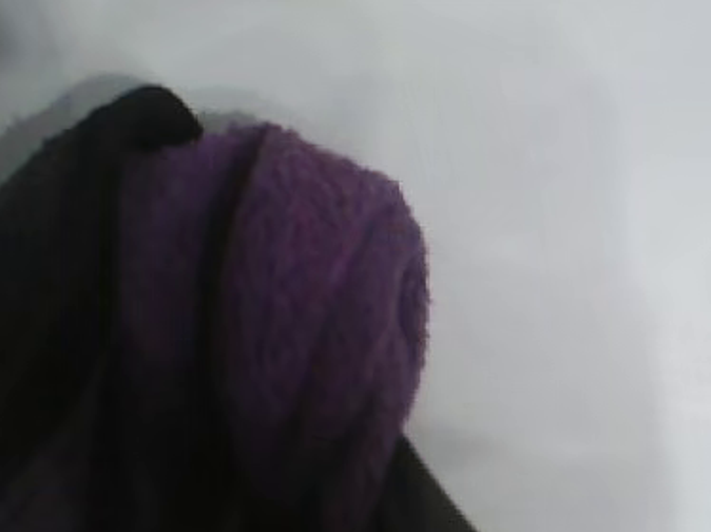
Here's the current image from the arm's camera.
<question>If I'm looking through this camera, how far away is pixel (499, 126)?
a. 8.7 cm b. 17.8 cm c. 6.0 cm d. 12.4 cm</question>
<answer>d. 12.4 cm</answer>
<question>What's the depth to pixel (550, 382)?
a. 28.0 cm b. 12.8 cm</question>
<answer>b. 12.8 cm</answer>
<question>depth from camera for pixel (367, 122)
a. 5.1 cm b. 7.9 cm c. 12.1 cm</question>
<answer>c. 12.1 cm</answer>
<question>I want to know how far pixel (495, 405) is from the camera.
a. 12.7 cm b. 33.9 cm c. 20.7 cm d. 7.8 cm</question>
<answer>a. 12.7 cm</answer>
